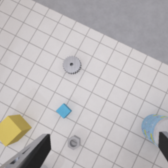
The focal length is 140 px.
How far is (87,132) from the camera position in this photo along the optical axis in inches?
16.31

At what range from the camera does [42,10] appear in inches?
19.20

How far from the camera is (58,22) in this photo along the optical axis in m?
0.474

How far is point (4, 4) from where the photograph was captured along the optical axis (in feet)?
1.667

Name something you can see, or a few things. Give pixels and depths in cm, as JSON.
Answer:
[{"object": "nut", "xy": [71, 145], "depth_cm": 40.5}, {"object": "block", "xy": [63, 110], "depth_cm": 41.3}, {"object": "can", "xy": [164, 124], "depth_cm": 28.6}, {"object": "gear", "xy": [70, 62], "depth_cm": 43.3}]

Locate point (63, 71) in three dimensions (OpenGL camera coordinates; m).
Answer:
(-0.058, 0.036, -0.449)

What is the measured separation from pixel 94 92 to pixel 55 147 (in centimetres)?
19.2

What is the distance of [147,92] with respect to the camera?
1.330 feet

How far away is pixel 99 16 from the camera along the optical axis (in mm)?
1252

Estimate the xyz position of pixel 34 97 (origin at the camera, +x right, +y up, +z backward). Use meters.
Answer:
(-0.144, -0.040, -0.451)

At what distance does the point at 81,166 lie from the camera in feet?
1.325

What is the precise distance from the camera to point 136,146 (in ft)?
1.277
